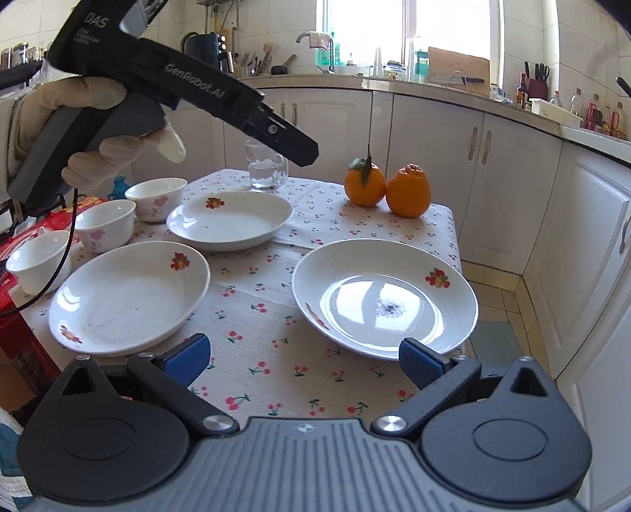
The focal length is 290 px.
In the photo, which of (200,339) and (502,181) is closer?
(200,339)

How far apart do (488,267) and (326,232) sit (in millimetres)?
1131

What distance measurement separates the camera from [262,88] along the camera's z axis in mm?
1149

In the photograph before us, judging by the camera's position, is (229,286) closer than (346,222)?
Yes

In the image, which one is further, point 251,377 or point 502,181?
point 502,181

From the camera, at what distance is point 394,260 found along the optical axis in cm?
33.3

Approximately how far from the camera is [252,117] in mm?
130

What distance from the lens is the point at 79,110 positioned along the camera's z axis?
0.337 feet

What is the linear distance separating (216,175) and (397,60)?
136.4 cm

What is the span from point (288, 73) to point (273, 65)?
0.12m

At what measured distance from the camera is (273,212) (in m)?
0.44

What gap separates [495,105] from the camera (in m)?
0.81

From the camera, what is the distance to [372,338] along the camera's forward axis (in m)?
0.25

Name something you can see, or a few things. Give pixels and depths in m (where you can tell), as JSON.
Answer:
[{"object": "clear glass mug", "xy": [266, 166]}, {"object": "cherry-print tablecloth", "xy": [272, 339], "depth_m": 0.252}]

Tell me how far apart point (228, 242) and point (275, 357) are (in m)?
0.16

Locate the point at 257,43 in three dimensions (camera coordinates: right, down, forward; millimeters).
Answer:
(-305, -1454, 1448)

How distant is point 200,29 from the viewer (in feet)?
4.74

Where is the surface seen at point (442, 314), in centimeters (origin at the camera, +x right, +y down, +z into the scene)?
(13.9, 4.5, 27.4)
